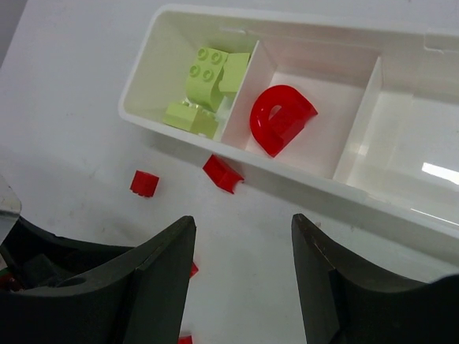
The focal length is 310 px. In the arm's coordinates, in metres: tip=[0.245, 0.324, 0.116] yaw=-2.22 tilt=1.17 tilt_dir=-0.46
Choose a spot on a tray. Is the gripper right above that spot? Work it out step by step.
Tray: at (197, 25)
Spot straight below the gripper: (300, 235)
Error right in the picture ≈ -0.056 m
Error up in the picture ≈ 0.160 m
Picture right, in the arm's axes = (cos(yaw), sin(yaw)) = (cos(-2.22), sin(-2.22)) = (-0.605, -0.797)
Picture up, in the arm's axes = (-sin(yaw), cos(yaw)) = (0.797, -0.605)
Move = error right × picture right + error up × picture up = -0.056 × (-0.605, -0.797) + 0.160 × (0.797, -0.605) = (0.161, -0.052) m
New position = tip + move = (0.245, 0.324) + (0.161, -0.052) = (0.406, 0.272) m
Distance to move = √(0.161² + (-0.052)²) = 0.169 m
Lined up (within 0.02 m)? 0.169 ≥ 0.02, so no
